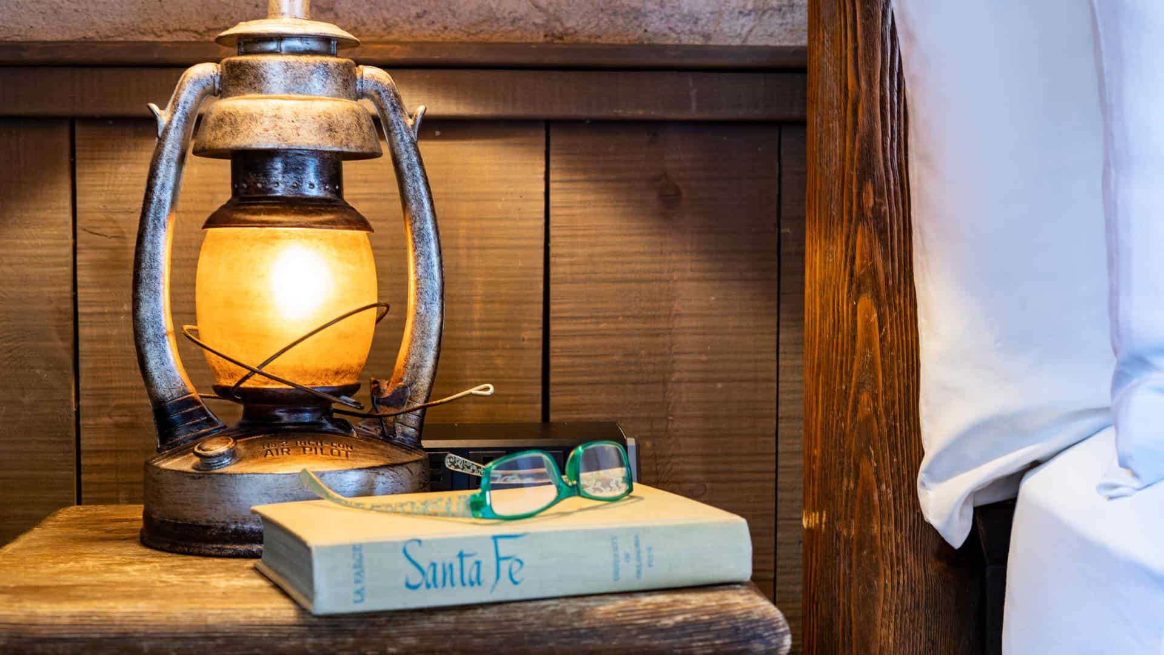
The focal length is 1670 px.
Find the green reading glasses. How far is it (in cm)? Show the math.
Pixel: (513, 484)
Endpoints: (308, 489), (630, 470)
Apparent size = √((630 - 308)² + (489 - 470)²) = 323 px
Physical size ≈ 17.4 cm
Depth = focal length · physical size / apparent size = 1670 · 17.4 / 323 = 90.0 cm
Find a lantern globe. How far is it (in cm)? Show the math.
Pixel: (285, 302)
Endpoints: (194, 288), (374, 318)
Apparent size = √((374 - 194)² + (318 - 288)²) = 182 px
Physical size ≈ 10.5 cm
Depth = focal length · physical size / apparent size = 1670 · 10.5 / 182 = 96.3 cm
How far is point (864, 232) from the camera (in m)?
1.00
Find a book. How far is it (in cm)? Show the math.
Pixel: (496, 551)
Endpoints: (259, 562), (751, 544)
Apparent size = √((751 - 259)² + (562 - 544)²) = 492 px
Physical size ≈ 24.7 cm
Depth = focal length · physical size / apparent size = 1670 · 24.7 / 492 = 83.8 cm
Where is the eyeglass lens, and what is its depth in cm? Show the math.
Pixel: (522, 485)
Endpoints: (490, 501), (552, 470)
Apparent size = √((552 - 490)² + (501 - 470)²) = 69 px
Physical size ≈ 3.7 cm
Depth = focal length · physical size / apparent size = 1670 · 3.7 / 69 = 89.6 cm
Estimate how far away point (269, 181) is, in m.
0.97
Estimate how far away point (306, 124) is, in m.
0.94
